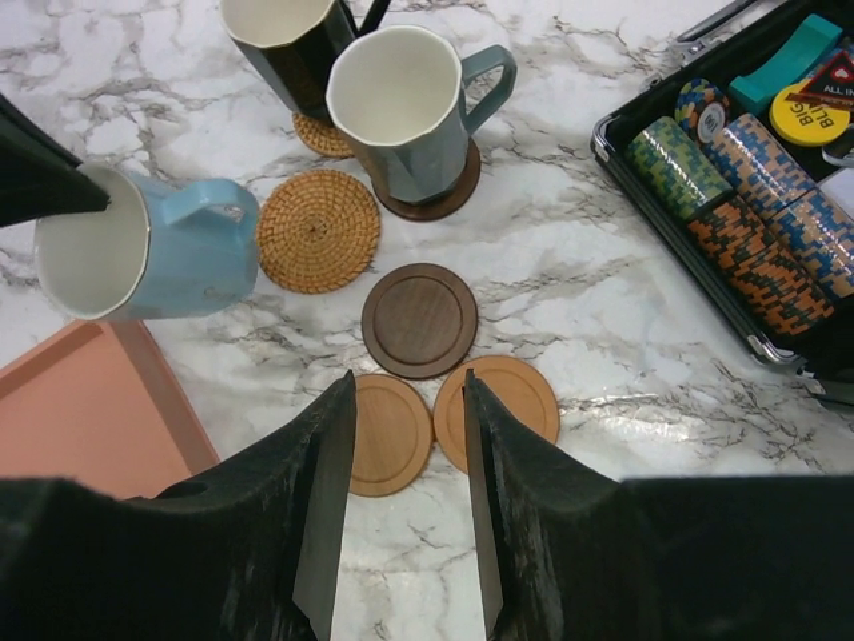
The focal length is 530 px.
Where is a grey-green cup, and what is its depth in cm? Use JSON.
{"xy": [395, 92], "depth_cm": 34.6}
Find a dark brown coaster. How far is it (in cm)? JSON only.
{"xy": [419, 313], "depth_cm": 40.0}
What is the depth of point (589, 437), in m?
0.370
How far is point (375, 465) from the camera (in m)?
0.383
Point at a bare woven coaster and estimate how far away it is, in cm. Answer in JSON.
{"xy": [318, 226], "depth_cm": 42.9}
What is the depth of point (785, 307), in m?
0.324
